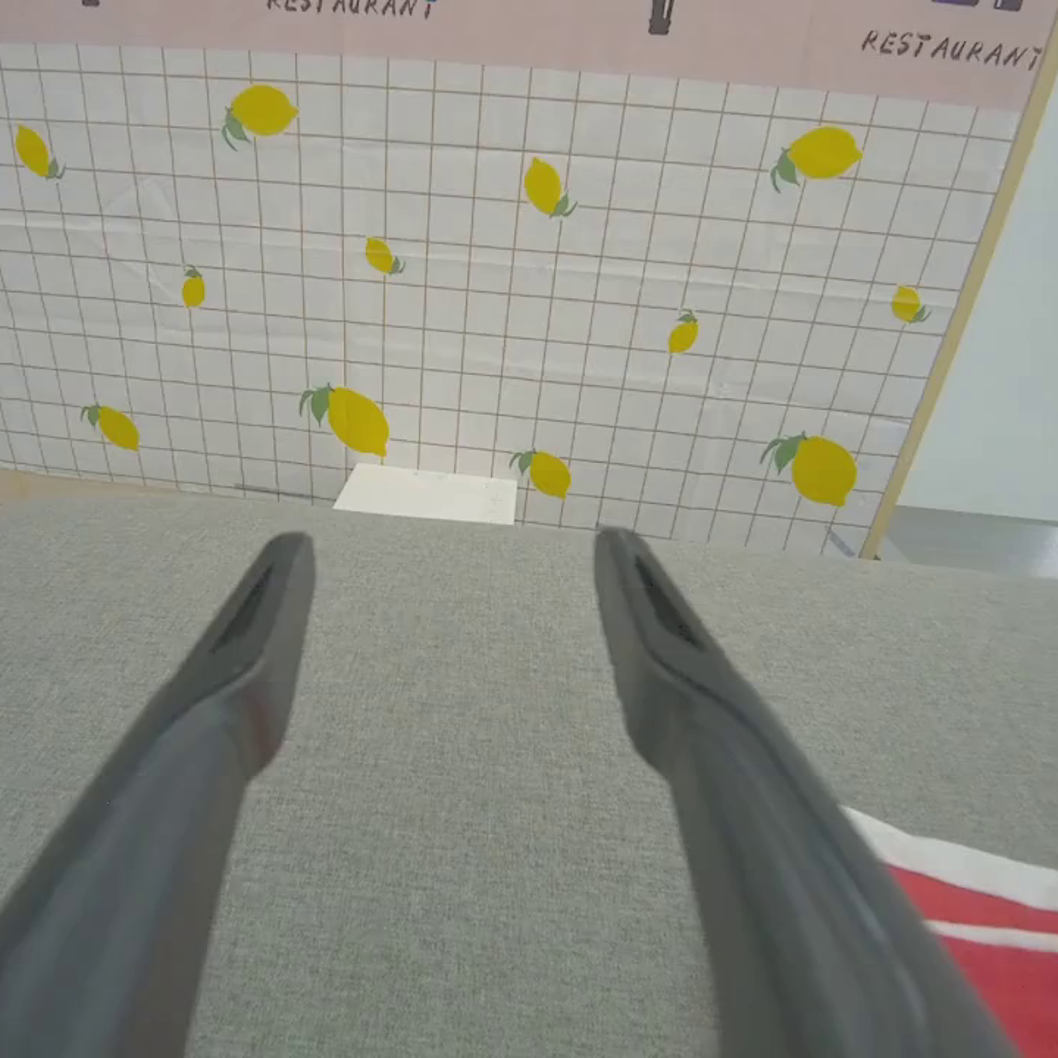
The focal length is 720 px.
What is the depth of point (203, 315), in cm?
87.7
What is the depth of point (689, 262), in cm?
77.8
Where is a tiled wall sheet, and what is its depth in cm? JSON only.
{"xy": [578, 281], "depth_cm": 80.2}
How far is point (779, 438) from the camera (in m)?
0.855
